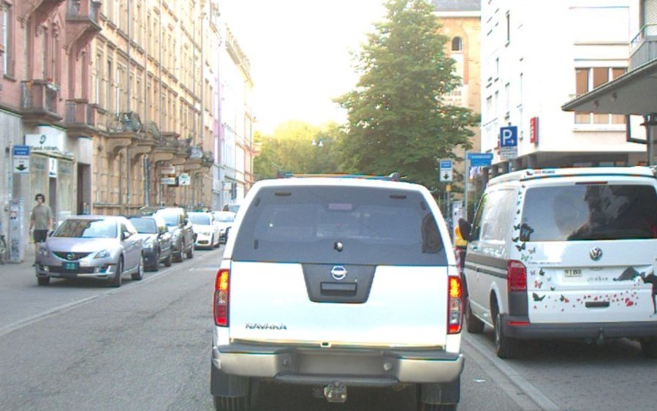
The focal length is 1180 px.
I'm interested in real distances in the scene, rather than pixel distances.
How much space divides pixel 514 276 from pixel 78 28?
30986mm

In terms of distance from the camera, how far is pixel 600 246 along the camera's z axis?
12.4 meters

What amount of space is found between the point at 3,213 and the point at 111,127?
17728 millimetres

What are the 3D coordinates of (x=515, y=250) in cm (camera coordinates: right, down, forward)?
(196, 45, 1250)

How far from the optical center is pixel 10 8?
34.2m

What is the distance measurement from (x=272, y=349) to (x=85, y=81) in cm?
3814

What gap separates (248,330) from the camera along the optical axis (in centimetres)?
790

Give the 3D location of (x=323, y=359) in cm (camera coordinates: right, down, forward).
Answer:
(-3, 98, 790)

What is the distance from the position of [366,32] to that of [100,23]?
2047 cm

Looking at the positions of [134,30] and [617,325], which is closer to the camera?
[617,325]

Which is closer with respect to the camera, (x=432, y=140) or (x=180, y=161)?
(x=432, y=140)

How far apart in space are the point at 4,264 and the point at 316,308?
82.3 feet

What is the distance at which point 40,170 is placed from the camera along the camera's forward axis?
37966 mm

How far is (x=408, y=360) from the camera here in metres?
7.85

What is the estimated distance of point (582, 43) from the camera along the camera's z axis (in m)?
40.0

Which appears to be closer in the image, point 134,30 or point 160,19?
point 134,30

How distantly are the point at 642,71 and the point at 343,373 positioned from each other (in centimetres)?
1353

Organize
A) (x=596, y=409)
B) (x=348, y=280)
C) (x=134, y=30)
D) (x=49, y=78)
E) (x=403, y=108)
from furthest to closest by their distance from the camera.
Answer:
(x=403, y=108), (x=134, y=30), (x=49, y=78), (x=596, y=409), (x=348, y=280)

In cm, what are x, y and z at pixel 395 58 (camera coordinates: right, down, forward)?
(343, -716, 6086)

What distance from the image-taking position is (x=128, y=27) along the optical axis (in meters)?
53.9

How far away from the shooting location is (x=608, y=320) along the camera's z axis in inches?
485

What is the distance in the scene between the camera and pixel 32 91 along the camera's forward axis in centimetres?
3634

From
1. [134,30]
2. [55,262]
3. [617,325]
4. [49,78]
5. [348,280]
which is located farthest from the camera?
[134,30]
